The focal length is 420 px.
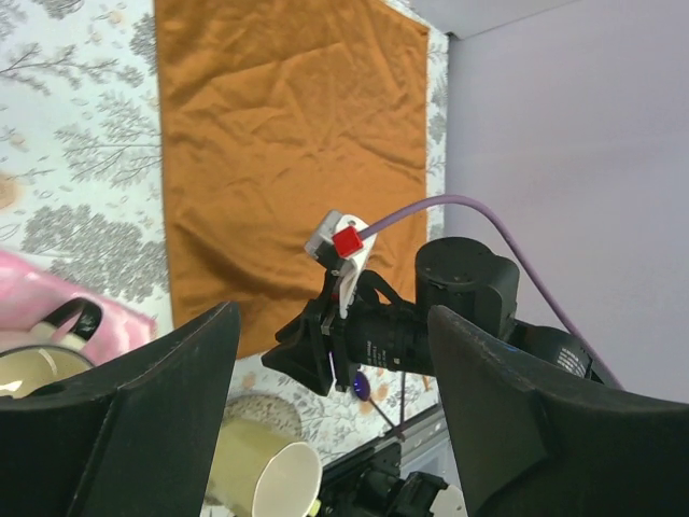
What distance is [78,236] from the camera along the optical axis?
1.136 feet

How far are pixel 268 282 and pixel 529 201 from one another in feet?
1.674

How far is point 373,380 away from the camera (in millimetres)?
664

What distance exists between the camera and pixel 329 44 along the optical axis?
0.556 meters

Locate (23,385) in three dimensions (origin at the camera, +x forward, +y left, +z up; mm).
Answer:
(264, 198, -78)

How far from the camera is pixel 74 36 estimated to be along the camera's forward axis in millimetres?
338

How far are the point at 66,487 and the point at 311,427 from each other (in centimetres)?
53.9

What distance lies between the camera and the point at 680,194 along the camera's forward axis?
609 millimetres

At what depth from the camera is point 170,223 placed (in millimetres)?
405

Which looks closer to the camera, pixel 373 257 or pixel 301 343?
pixel 301 343

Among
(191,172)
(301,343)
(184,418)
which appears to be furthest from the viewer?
(191,172)

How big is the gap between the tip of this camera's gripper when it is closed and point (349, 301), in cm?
20.1

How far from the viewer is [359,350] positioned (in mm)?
355

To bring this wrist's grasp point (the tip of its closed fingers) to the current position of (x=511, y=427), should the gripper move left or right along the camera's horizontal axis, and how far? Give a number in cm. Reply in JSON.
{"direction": "right", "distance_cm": 3.5}

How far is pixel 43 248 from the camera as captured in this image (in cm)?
32.8

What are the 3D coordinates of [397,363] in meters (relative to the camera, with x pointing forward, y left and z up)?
(0.348, -0.051, -0.083)

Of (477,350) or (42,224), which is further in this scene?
(42,224)

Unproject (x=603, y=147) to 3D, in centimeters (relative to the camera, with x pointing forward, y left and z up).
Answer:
(67.2, -43.0, 18.6)

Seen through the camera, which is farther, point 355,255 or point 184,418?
point 355,255

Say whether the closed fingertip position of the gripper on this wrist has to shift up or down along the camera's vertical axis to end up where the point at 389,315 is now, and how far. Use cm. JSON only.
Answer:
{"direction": "down", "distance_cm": 2.5}

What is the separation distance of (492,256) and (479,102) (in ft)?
2.027

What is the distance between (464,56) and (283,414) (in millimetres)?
741

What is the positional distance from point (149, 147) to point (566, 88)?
673mm

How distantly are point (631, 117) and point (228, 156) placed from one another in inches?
24.27

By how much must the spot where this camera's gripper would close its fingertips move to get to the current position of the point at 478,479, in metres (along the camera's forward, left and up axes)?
(-0.050, -0.035, -0.033)

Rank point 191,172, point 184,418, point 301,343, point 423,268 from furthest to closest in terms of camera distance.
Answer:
point 191,172, point 301,343, point 423,268, point 184,418

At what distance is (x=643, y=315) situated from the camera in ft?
2.105
